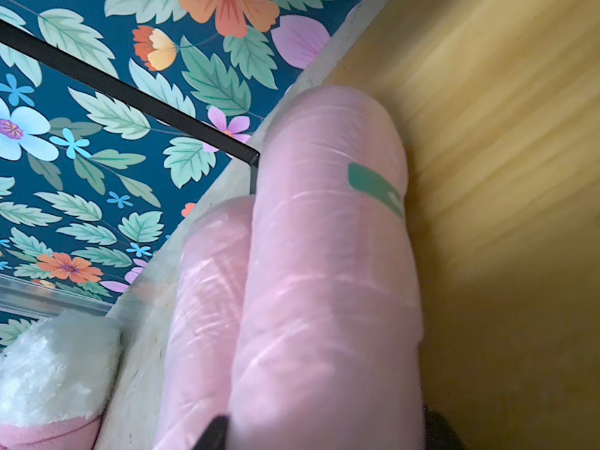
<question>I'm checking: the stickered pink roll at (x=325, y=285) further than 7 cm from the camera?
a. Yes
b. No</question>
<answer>a</answer>
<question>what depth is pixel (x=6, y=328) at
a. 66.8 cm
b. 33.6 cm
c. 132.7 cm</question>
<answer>a</answer>
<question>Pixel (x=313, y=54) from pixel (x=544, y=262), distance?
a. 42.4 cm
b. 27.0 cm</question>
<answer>b</answer>
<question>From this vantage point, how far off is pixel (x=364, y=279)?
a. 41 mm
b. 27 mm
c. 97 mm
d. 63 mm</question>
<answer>c</answer>
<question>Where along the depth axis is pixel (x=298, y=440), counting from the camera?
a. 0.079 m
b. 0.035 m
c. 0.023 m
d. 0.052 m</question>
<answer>a</answer>
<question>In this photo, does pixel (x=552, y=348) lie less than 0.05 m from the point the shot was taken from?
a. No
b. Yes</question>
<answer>a</answer>
